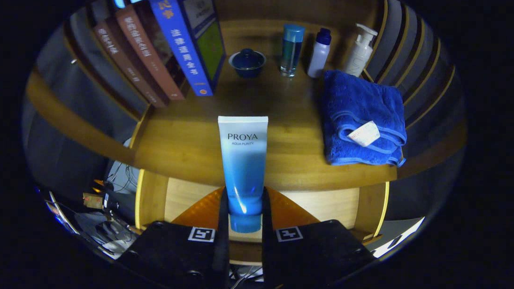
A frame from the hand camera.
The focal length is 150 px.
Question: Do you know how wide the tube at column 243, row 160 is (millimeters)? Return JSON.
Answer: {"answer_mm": 30}

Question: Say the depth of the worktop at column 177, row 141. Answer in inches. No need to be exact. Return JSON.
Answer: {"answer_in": 11}

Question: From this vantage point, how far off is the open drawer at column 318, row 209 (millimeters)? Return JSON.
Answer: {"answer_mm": 262}

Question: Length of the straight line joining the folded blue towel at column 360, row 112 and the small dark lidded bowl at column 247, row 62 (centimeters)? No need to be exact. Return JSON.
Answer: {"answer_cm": 23}

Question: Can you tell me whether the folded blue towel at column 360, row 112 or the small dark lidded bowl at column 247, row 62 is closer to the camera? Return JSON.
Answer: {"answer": "folded blue towel"}

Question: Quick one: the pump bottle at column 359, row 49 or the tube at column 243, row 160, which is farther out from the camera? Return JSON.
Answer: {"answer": "pump bottle"}

